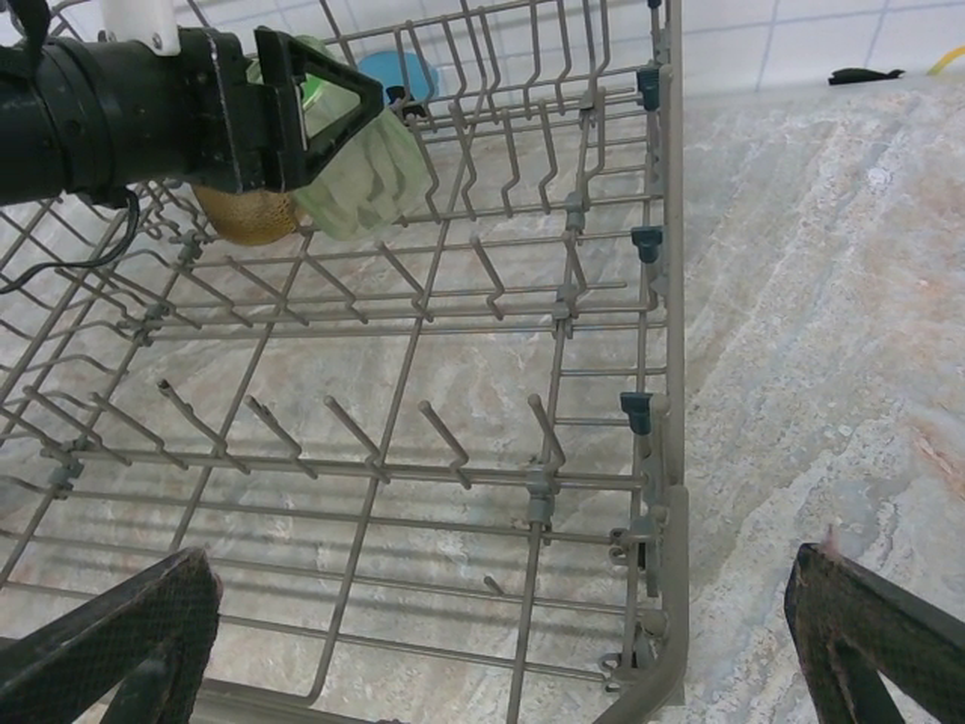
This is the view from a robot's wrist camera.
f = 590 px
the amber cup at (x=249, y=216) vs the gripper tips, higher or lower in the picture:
higher
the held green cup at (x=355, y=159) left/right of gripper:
left
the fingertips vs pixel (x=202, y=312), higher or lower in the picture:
lower
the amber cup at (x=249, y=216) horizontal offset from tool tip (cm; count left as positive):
+16.0
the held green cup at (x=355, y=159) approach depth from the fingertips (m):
0.269
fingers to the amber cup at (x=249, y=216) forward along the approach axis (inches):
12.2
